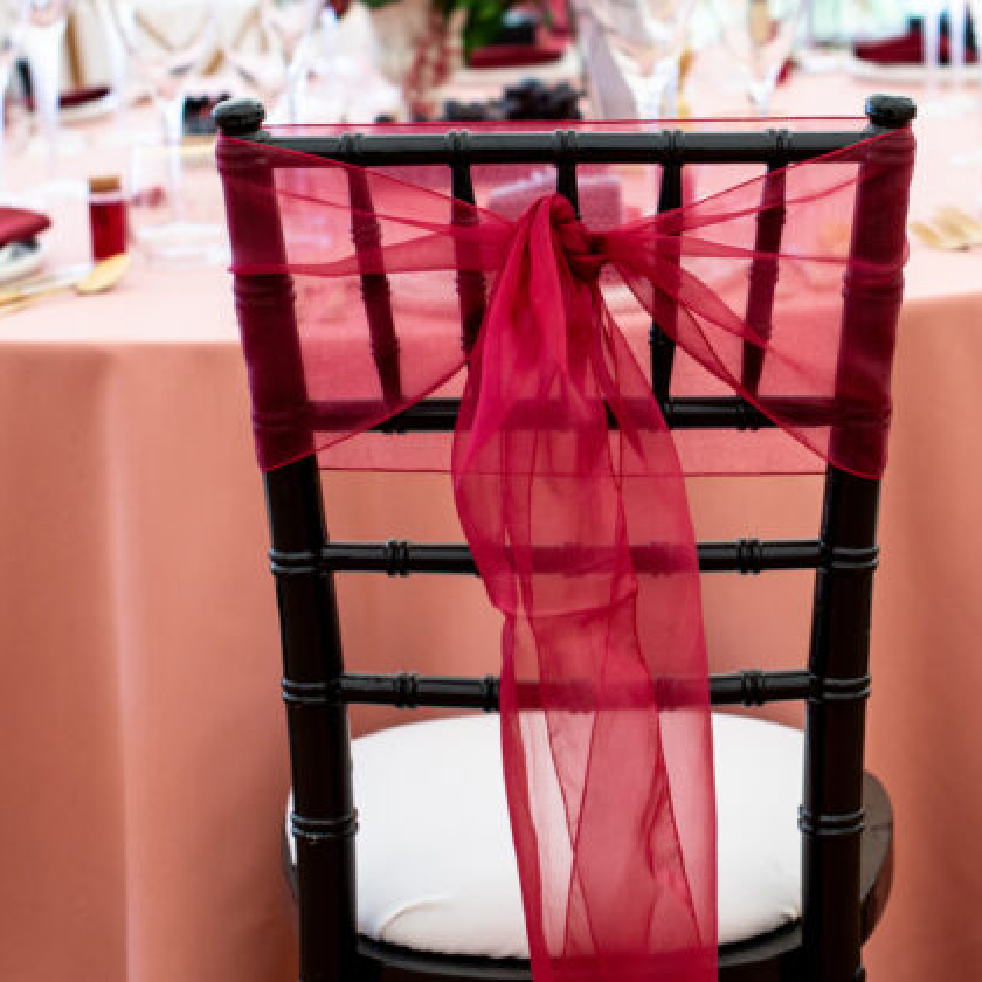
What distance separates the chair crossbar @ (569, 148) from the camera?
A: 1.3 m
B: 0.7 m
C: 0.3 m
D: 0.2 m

A

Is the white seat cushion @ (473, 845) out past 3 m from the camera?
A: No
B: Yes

A

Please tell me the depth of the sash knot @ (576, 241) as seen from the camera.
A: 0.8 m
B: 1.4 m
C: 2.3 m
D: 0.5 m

B

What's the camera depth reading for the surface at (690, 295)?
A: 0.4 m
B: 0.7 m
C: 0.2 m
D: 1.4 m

D

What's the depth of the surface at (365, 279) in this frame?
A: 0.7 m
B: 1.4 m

B

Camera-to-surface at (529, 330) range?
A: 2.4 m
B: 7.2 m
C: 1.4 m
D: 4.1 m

C

